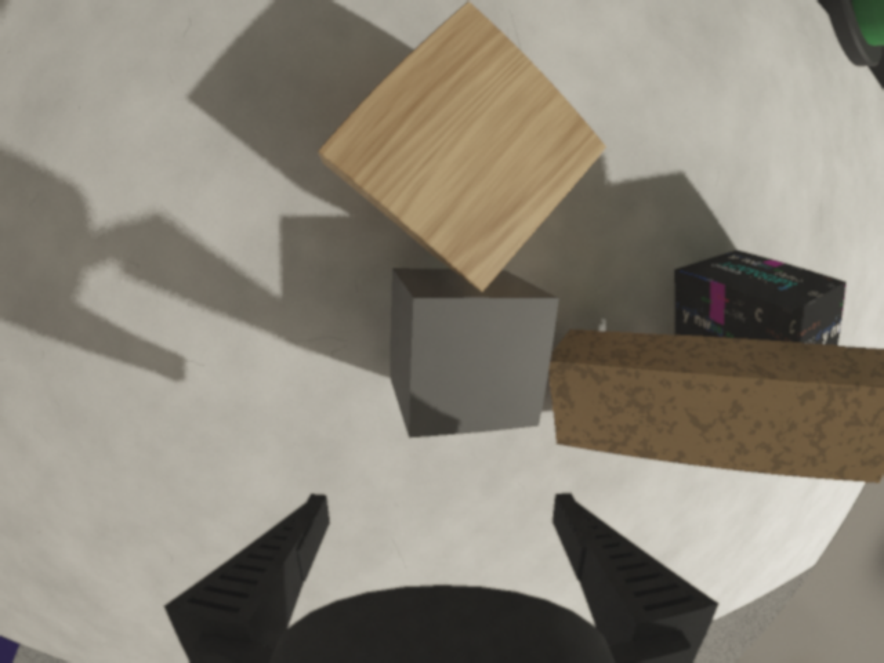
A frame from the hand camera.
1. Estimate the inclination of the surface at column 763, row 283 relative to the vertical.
0 degrees
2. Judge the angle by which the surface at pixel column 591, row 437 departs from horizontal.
49 degrees
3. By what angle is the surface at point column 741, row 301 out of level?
90 degrees
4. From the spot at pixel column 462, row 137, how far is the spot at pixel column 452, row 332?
6 centimeters
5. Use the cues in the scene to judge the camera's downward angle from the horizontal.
66 degrees
